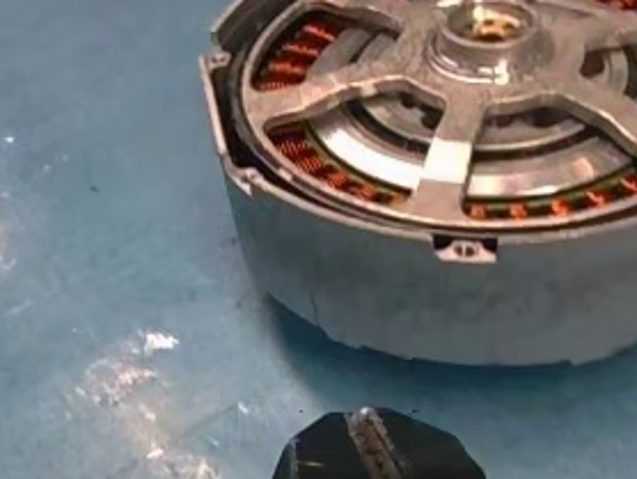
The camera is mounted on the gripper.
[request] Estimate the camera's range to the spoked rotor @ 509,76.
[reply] I'd estimate 6.2 in.
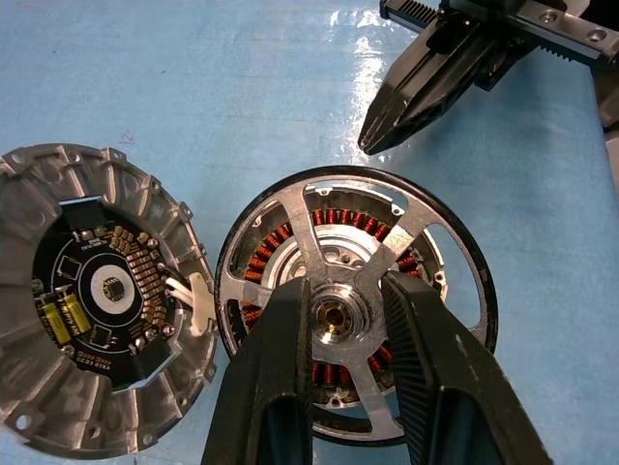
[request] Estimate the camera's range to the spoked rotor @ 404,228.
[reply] I'd estimate 4.0 in.
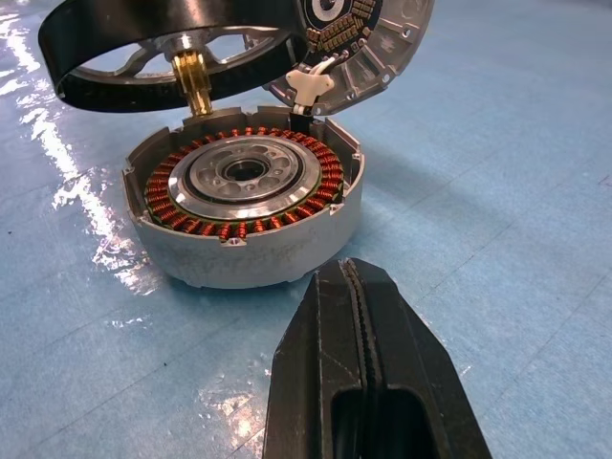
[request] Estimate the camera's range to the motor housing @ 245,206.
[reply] I'd estimate 5.6 in.
